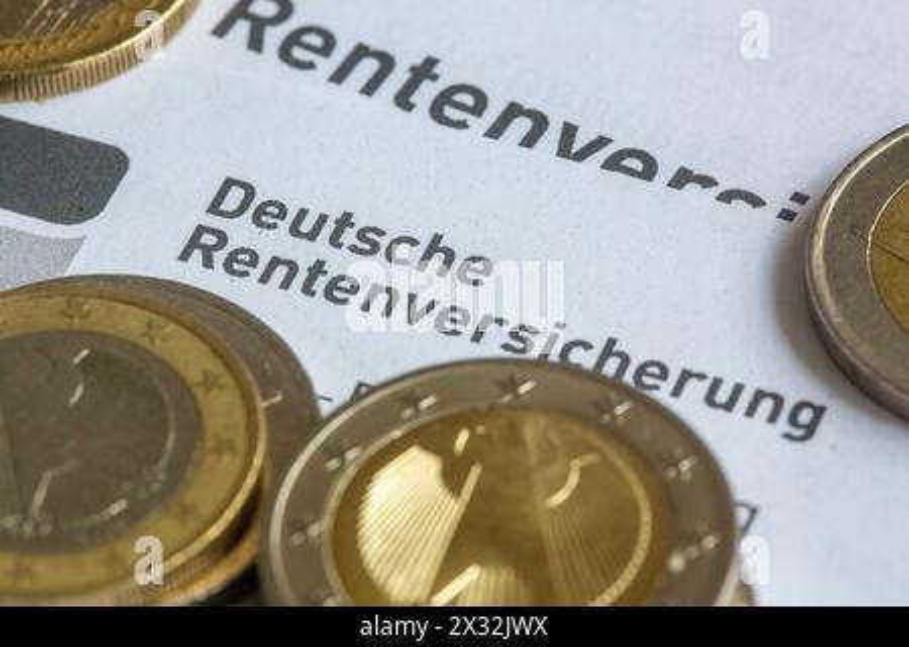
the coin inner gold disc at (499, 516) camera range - 15.8 cm
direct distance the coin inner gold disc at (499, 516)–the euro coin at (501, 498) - 0.1 cm
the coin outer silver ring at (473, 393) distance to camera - 16.2 cm
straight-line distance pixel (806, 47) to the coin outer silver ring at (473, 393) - 4.0 cm
